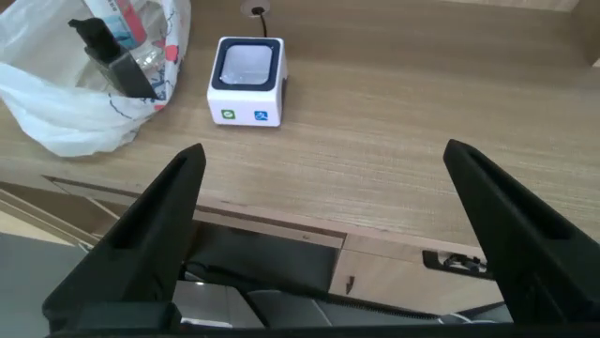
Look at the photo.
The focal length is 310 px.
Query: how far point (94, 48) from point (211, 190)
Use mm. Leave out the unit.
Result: 224
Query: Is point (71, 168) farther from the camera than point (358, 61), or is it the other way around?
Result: point (358, 61)
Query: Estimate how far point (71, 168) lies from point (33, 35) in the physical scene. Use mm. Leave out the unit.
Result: 221
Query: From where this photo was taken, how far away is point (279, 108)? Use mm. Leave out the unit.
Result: 421
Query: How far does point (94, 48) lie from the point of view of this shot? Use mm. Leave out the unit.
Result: 372
